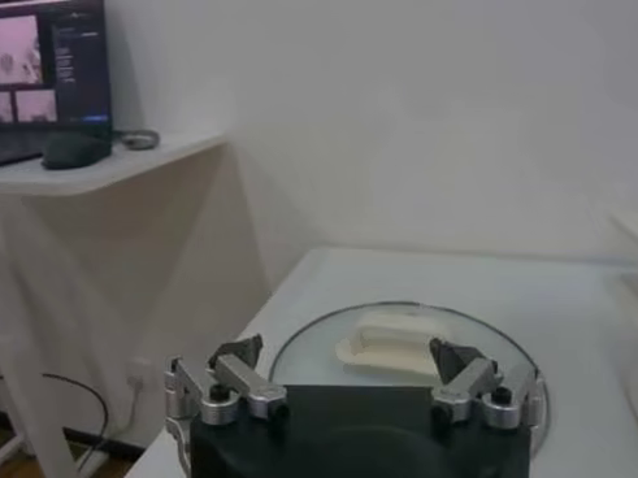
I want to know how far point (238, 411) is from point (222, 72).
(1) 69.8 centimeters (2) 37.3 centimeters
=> (1) 69.8 centimeters
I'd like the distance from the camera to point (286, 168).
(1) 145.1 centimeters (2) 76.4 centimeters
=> (2) 76.4 centimeters
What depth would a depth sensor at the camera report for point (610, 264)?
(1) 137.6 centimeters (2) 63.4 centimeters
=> (2) 63.4 centimeters
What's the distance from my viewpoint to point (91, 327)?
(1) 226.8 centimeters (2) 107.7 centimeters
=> (2) 107.7 centimeters
